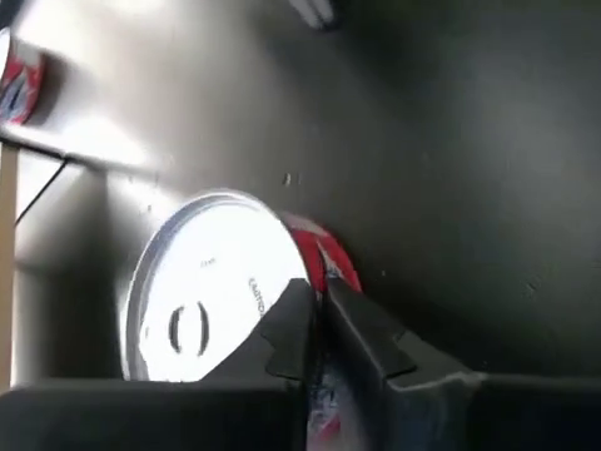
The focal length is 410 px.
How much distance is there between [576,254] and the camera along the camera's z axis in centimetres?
8.4

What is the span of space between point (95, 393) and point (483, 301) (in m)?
0.084

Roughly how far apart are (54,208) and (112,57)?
0.319 ft

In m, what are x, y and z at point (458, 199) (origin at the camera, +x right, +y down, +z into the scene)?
(0.038, -0.006, 0.099)

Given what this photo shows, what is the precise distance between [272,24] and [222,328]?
0.107 metres

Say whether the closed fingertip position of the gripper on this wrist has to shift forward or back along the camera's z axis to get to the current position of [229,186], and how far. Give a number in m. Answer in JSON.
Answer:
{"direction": "forward", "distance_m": 0.039}

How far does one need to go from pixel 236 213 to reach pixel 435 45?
0.071m

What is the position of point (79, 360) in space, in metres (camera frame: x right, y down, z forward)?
(-0.113, 0.069, 0.201)

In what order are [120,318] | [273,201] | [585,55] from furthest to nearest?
[120,318] > [273,201] > [585,55]

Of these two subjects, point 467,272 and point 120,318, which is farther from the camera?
point 120,318

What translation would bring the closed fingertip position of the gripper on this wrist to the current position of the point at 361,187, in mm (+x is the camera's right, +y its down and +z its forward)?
(12, -31, 6)

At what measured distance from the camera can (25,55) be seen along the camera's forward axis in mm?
308

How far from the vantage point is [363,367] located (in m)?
0.069

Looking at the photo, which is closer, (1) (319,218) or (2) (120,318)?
(1) (319,218)

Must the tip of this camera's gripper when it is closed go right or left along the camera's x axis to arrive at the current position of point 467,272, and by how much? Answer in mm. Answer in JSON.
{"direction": "right", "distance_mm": 34}

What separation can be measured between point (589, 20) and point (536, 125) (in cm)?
2.3

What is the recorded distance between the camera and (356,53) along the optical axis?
0.401 ft

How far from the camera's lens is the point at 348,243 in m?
0.116

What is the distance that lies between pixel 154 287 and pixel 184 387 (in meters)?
0.105

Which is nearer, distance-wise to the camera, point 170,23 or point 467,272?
point 467,272

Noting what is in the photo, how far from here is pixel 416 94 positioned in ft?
0.359

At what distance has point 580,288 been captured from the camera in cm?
8.3

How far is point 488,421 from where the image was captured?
0.120 ft

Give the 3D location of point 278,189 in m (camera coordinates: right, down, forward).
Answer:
(-0.007, -0.012, 0.134)

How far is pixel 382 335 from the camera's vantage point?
73mm

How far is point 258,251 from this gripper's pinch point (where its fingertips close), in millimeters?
22

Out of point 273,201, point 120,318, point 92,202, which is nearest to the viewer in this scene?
point 273,201
